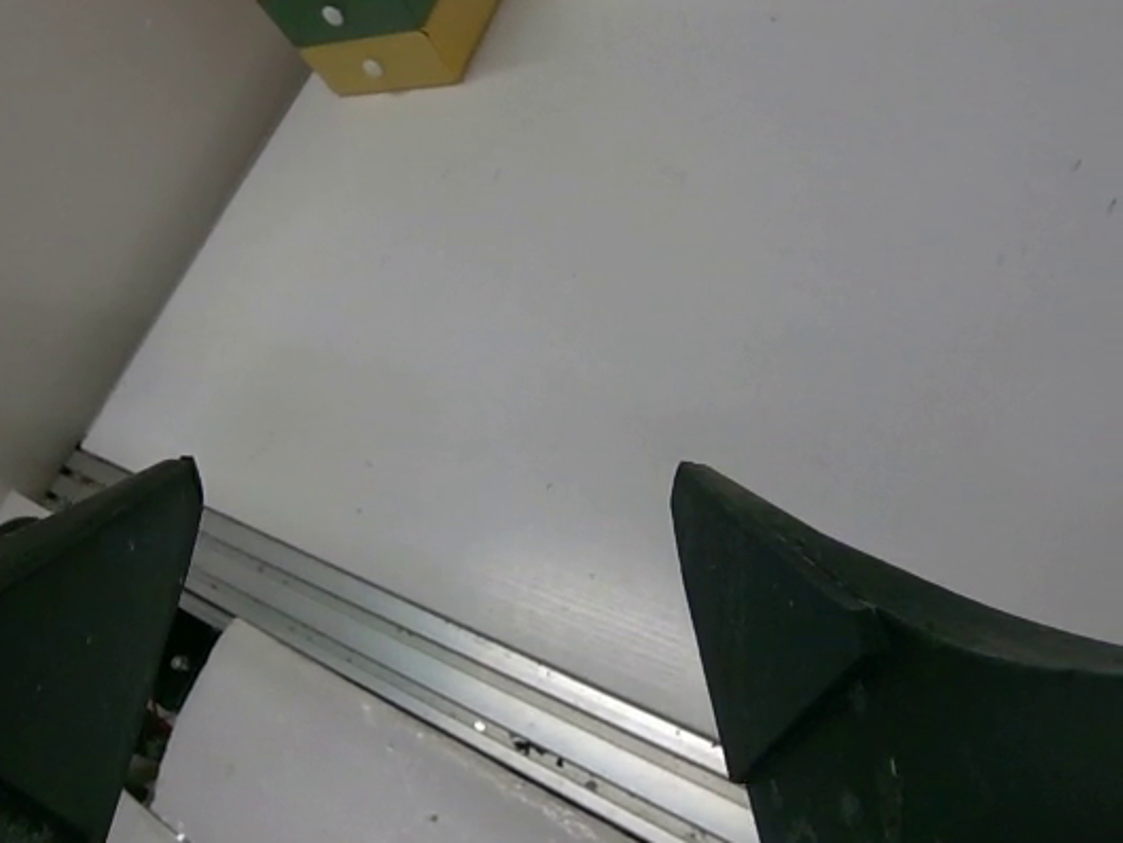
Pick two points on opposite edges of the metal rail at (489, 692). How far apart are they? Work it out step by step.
Real size ~ 6.4 cm
Endpoints: (464, 741), (511, 650)
Apparent size = sqrt((511 - 464)**2 + (741 - 650)**2) = 102 px
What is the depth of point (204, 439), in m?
0.793
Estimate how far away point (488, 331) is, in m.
0.678
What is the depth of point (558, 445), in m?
0.593
